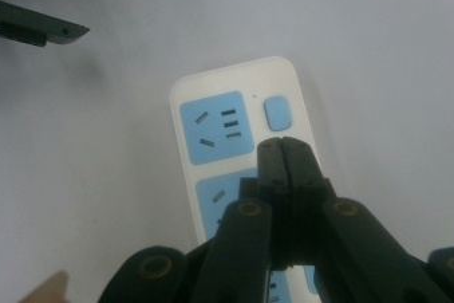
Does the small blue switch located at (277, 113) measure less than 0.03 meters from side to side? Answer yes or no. yes
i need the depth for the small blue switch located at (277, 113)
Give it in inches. It's roughly 6.1 inches from the lens.
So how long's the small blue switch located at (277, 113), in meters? That's around 0.017 meters.
